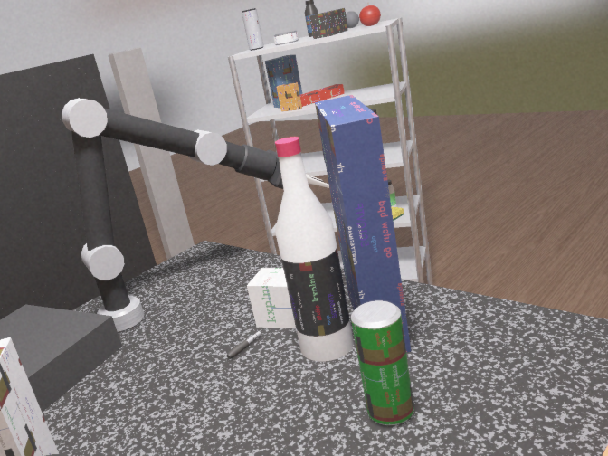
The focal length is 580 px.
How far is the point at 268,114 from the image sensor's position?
203.3 centimetres

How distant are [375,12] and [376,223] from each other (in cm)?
138.4

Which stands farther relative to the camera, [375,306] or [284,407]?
[284,407]

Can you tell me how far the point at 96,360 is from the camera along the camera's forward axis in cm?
87.1

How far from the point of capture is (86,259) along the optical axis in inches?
36.59

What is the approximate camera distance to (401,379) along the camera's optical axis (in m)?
0.630

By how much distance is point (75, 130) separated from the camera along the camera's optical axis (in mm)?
859

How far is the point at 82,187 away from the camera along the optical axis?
2.956 ft

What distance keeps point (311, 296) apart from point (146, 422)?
268mm

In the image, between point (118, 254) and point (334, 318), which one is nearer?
point (334, 318)

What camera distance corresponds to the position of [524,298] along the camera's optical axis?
2.310 metres

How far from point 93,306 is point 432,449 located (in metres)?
0.723

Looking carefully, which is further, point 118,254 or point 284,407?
point 118,254

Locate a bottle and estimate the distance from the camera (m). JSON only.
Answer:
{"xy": [310, 262], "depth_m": 0.734}

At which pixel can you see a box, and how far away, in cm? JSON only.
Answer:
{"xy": [361, 203], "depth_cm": 69.6}

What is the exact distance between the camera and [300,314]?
77.1 cm

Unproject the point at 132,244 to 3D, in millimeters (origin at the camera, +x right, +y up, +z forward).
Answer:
(-445, -44, 1470)

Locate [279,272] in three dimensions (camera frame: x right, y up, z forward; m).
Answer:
(-0.039, -0.070, 0.899)

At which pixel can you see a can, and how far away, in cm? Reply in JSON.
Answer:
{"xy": [383, 362], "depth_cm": 61.6}

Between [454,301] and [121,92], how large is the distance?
7.484ft
